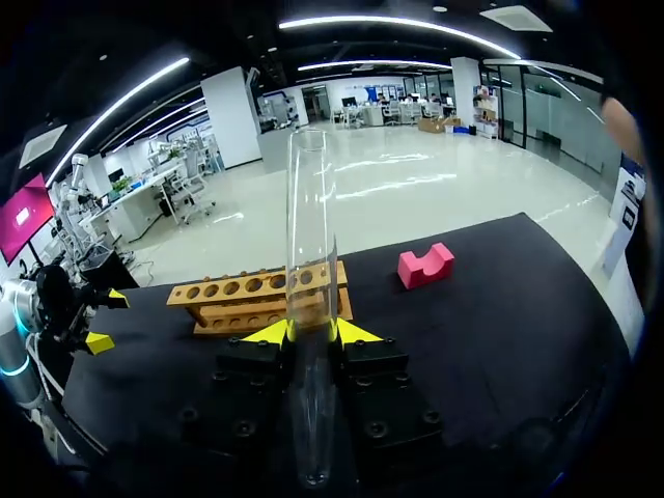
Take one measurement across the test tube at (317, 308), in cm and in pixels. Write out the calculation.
Physical span ≈ 2.2 cm
Edges: (287, 308), (336, 308)
Span in the image = 336 − 287 = 49 px
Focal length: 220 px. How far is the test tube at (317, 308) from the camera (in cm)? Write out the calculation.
Distance = focal length × physical span ÷ span in the image = 220 × 2.2 ÷ 49 = 9.9 cm
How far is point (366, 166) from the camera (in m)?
3.143
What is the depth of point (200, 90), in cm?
392.3
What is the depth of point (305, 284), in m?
0.096
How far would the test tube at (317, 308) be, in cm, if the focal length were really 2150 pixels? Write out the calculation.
Distance = focal length × physical span ÷ span in the image = 2150 × 2.2 ÷ 49 = 96.5 cm
